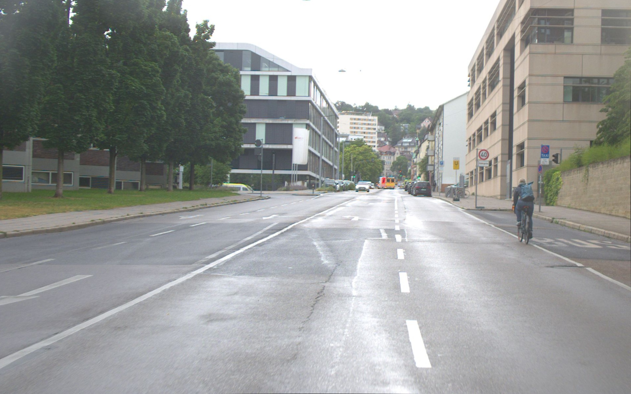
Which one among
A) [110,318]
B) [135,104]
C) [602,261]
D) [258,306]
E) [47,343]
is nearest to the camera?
[47,343]

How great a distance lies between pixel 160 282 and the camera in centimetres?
1593

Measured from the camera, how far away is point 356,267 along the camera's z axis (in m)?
18.9

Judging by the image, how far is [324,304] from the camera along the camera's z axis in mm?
13507

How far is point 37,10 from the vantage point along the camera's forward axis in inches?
1862

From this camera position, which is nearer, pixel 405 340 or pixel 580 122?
pixel 405 340

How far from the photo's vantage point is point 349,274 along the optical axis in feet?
57.3

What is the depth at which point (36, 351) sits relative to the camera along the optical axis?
32.1ft

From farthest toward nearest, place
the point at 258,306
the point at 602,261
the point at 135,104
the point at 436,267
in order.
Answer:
the point at 135,104, the point at 602,261, the point at 436,267, the point at 258,306

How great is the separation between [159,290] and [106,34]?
144 feet

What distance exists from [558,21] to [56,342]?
68763mm

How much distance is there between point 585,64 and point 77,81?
3502cm

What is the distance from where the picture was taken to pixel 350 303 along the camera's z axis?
1354cm

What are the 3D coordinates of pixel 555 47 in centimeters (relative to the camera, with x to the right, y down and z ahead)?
(1608, -961, 7476)

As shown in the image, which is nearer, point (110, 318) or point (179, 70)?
point (110, 318)

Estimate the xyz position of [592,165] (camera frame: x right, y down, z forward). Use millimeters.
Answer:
(14148, -1376, 57170)

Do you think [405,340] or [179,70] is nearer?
[405,340]

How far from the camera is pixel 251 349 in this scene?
9977 millimetres

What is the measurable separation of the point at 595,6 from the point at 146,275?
6284 centimetres

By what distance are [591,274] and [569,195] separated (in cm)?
4668

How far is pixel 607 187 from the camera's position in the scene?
52.4 meters

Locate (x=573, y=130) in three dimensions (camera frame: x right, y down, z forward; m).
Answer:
(17.24, -4.14, 74.56)

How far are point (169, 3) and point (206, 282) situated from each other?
183ft
